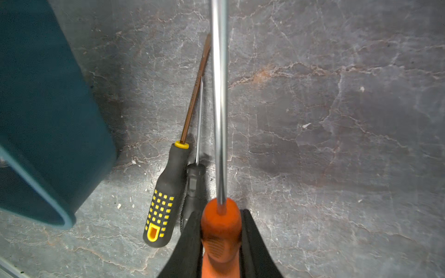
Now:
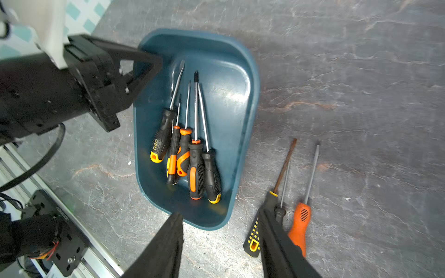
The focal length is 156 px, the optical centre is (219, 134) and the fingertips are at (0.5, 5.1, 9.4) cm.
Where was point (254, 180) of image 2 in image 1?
[155, 129]
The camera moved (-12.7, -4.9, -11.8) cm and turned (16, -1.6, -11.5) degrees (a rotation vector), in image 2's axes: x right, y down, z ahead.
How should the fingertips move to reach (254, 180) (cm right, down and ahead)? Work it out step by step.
Same point in image 1: (155, 129)
Lens distortion: small
With the camera's turn undone = (155, 129) rotated by (-16, 1.6, 11.5) degrees = (157, 160)
Parallax in x = 157 - 254 = -97 px
Pixels from centre = 157 - 219 = -62 px
Depth = (focal length · move right - pixels from centre · move ahead) / parallax = (156 · (-12.7) - (-62) · (-11.8)) / (-97) = (-1981.2 - 731.6) / (-97) = -2712.8 / (-97) = 28.0 cm
Right of the camera ≈ 6.3 cm
Down from the camera ≈ 7.6 cm
Offset = (right, down, depth) - fingertips = (6.3, 7.6, 28.0) - (0.5, 5.1, 9.4) = (5.8, 2.5, 18.6) cm
Between the fingers? no
